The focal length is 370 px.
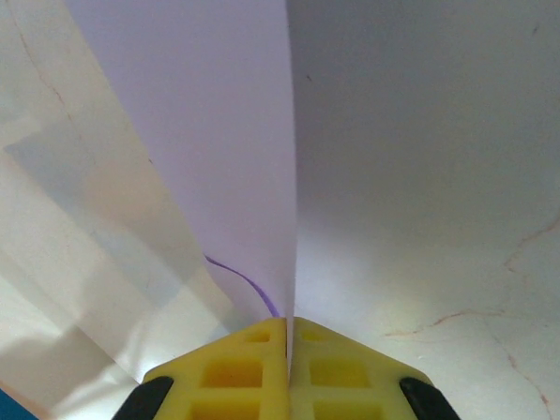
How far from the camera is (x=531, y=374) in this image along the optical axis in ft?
0.316

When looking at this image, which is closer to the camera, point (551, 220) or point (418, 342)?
point (551, 220)

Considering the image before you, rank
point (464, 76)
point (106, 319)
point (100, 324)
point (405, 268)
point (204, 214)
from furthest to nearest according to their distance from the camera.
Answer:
point (100, 324) > point (106, 319) > point (204, 214) > point (405, 268) > point (464, 76)

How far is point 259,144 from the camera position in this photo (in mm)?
97

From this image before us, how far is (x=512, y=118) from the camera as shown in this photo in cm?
6.0

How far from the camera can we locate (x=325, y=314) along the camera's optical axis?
0.443 ft

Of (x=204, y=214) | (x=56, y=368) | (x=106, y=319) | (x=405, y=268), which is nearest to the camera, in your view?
(x=405, y=268)

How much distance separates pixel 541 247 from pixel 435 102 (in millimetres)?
36

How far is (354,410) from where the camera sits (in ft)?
0.195

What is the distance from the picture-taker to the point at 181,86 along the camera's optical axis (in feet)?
0.325

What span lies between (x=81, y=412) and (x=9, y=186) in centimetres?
54.0

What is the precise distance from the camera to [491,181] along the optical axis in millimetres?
69

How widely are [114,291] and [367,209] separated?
0.266 m

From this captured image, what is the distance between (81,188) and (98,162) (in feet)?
0.138

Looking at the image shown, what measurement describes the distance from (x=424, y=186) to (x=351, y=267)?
39 millimetres

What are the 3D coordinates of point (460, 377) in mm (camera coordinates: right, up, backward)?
(56, -52, -115)

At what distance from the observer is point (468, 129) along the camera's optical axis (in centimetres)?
6.5

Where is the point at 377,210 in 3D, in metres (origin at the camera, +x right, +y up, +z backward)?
(0.024, 0.000, -0.089)

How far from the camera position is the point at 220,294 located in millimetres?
178

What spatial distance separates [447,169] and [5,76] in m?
0.178

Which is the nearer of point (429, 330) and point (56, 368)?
point (429, 330)

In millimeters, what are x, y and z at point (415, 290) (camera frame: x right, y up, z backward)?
(37, -22, -100)
